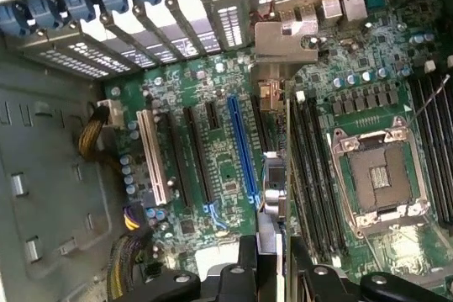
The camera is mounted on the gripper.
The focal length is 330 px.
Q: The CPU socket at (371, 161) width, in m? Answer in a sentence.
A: The estimated width of the CPU socket at (371, 161) is 0.076 m.
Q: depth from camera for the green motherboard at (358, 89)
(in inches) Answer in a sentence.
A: The distance between the lens and the green motherboard at (358, 89) is 11.8 in.
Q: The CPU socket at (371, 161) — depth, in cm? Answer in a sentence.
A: From where the picture was taken, the CPU socket at (371, 161) is about 29.8 cm away.
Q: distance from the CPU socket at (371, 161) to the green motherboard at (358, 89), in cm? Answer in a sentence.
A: distance from the CPU socket at (371, 161) to the green motherboard at (358, 89) is roughly 6.6 cm
